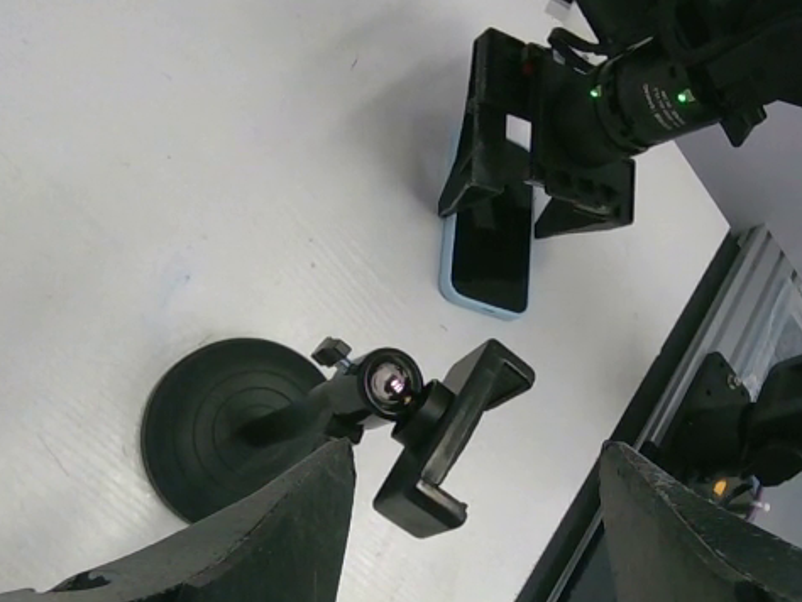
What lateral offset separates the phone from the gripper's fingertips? 0.2 in right
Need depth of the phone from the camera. approximately 19.6 in
